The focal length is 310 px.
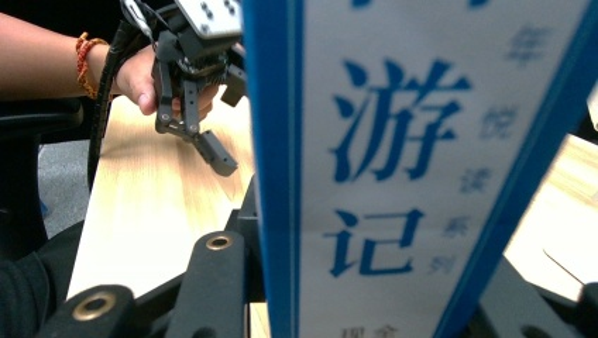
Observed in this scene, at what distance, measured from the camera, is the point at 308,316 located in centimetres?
6.4

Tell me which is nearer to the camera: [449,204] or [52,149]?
[449,204]

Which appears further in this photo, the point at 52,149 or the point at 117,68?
the point at 52,149

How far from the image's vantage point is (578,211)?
11.48 inches

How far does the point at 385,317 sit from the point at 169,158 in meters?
0.329

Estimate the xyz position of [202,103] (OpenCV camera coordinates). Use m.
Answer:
(-0.093, -0.063, 0.297)

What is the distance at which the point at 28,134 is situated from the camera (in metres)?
0.351

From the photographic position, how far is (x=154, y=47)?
25.1cm

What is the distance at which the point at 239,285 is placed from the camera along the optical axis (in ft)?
0.214

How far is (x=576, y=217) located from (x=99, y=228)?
1.404 ft

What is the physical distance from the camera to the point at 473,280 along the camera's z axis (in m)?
0.058

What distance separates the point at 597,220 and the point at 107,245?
1.409 feet

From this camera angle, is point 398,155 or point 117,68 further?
point 117,68

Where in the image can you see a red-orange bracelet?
(86, 59)

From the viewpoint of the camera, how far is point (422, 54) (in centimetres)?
3.7

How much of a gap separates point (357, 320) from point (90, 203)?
0.297 meters

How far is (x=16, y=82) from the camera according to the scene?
31.7 centimetres

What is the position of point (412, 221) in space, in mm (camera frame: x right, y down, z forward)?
(19, 9, 51)
